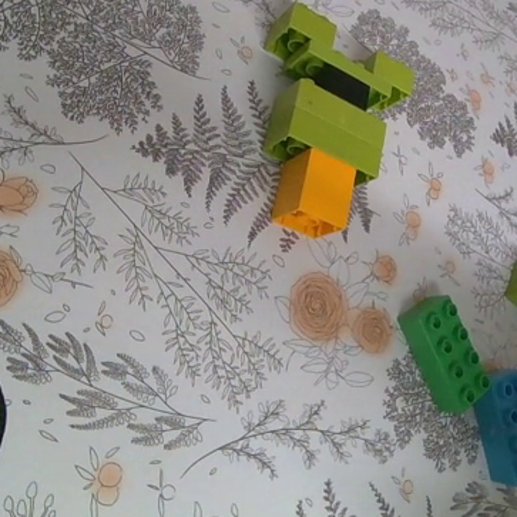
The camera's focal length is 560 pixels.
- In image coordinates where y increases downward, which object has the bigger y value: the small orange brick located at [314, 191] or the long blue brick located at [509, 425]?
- The long blue brick
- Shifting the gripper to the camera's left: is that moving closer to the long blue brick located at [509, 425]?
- No
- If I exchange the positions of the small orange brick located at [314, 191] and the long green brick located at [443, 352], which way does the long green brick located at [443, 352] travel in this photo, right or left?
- Left
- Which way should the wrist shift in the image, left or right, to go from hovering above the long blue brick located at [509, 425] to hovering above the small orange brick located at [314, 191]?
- Left
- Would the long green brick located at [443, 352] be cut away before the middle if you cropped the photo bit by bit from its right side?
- Yes
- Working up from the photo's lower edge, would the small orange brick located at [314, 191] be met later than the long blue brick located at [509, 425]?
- Yes
